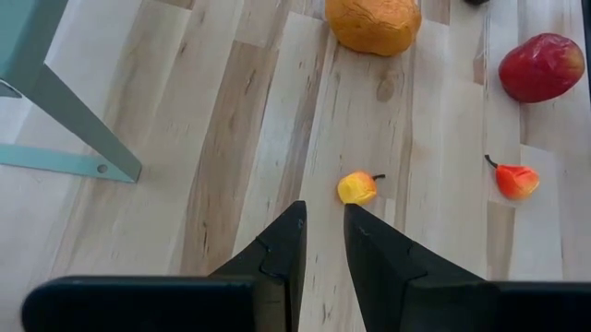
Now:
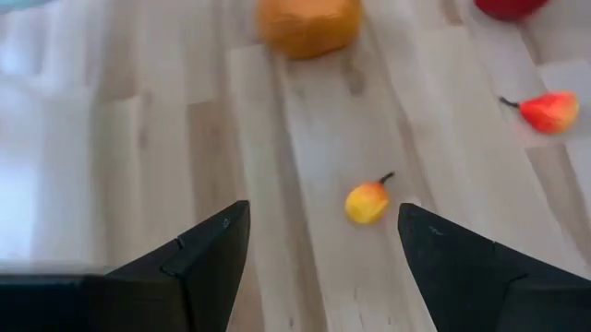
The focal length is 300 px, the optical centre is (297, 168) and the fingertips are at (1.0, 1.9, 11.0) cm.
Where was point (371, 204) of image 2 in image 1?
[361, 191]
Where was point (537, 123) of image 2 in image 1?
[504, 184]
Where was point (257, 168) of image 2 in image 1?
[276, 121]
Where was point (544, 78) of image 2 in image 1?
[522, 155]
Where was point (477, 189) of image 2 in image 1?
[441, 215]
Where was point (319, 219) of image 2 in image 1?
[312, 185]
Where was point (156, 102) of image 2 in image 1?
[207, 24]
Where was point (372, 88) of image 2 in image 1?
[395, 101]
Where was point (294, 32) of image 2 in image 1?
[356, 23]
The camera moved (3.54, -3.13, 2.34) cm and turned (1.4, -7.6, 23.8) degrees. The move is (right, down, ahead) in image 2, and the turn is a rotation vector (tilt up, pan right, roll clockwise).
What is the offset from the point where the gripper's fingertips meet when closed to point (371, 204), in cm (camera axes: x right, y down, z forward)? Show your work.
In image 1: (361, 191)
Lens distortion: small
Without the rotation = (361, 191) rotated by (-1.4, 7.6, -23.8) degrees = (409, 162)
Disparity in y = 162 − 204 = -42 px
Pixels from centre = 162 − 168 = -6 px
Depth = (focal length × move down − pixels from centre × move ahead) ÷ disparity = (300 × (-3.13) − (-6) × 2.34) ÷ (-42) = (-939 − (-14.04)) ÷ (-42) = -924.96 ÷ (-42) = 22.0 cm
Right of the camera = (x − centre x) × depth ÷ focal length = (371 − 297) × 22.0 ÷ 300 = 5.4 cm
Down from the camera = (y − centre y) × depth ÷ focal length = (204 − 168) × 22.0 ÷ 300 = 2.6 cm
From the fingertips = (right, down, depth) − fingertips = (5.4, 2.6, 22.0) − (1.0, 1.9, 11.0) = (4.4, 0.7, 11.0) cm
Between the fingers? no
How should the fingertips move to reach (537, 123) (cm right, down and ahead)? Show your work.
In image 1: (504, 184)
Lens distortion: small
Without the rotation = (504, 184) rotated by (-1.4, 7.6, -23.8) degrees = (556, 90)
Disparity in y = 90 − 123 = -33 px
Pixels from centre = 90 − 168 = -78 px
Depth = (focal length × move down − pixels from centre × move ahead) ÷ disparity = (300 × (-3.13) − (-78) × 2.34) ÷ (-33) = (-939 − (-182.52)) ÷ (-33) = -756.48 ÷ (-33) = 22.9 cm
Right of the camera ≈ 18.6 cm
Down from the camera ≈ -3.5 cm
From the fingertips = (right, down, depth) − fingertips = (18.6, -3.5, 22.9) − (1.0, 1.9, 11.0) = (17.6, -5.4, 11.9) cm
Between the fingers? no
